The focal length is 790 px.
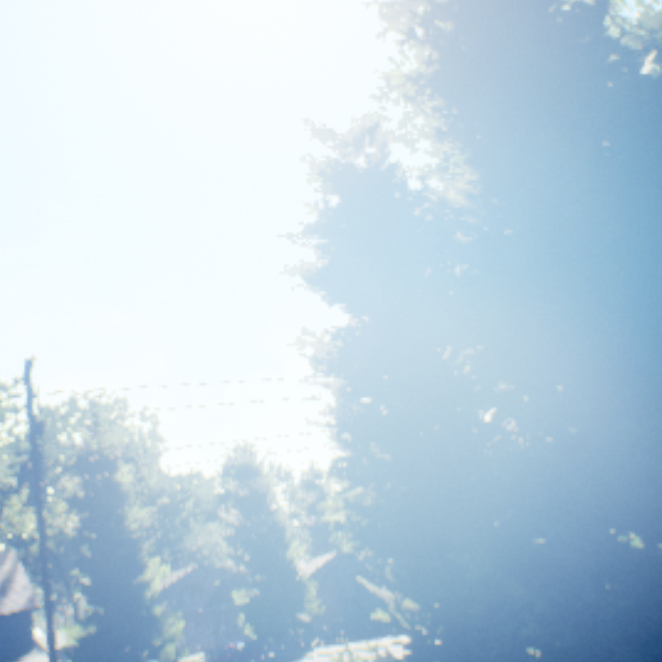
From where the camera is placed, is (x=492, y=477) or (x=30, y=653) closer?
(x=492, y=477)

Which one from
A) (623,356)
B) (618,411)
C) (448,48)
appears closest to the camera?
(623,356)

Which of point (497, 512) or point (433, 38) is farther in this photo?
point (497, 512)

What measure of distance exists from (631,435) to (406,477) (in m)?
4.54

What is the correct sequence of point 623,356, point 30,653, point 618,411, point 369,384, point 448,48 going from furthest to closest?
point 30,653
point 369,384
point 448,48
point 618,411
point 623,356

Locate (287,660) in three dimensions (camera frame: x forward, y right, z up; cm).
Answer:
(5649, -305, -2151)

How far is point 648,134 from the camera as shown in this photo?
10323 millimetres

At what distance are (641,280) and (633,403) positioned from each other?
5.35 feet

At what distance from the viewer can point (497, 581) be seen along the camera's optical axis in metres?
10.5

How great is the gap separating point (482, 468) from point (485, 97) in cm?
626

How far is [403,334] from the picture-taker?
533 inches

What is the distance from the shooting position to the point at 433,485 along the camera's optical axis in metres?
13.5

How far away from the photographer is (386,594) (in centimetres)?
1429

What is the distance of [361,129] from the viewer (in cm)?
1527

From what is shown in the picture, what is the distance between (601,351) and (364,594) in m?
55.9

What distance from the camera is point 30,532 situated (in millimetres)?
61746

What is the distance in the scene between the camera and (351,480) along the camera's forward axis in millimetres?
13739

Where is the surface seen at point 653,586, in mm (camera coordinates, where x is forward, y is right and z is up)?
(10404, 3939, -3028)

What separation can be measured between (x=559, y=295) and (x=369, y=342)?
4.19 m

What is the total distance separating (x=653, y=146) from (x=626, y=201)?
922 mm

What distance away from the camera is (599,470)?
389 inches

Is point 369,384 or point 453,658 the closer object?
point 453,658

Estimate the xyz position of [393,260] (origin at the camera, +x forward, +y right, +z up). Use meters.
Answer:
(14.34, 1.12, 1.38)
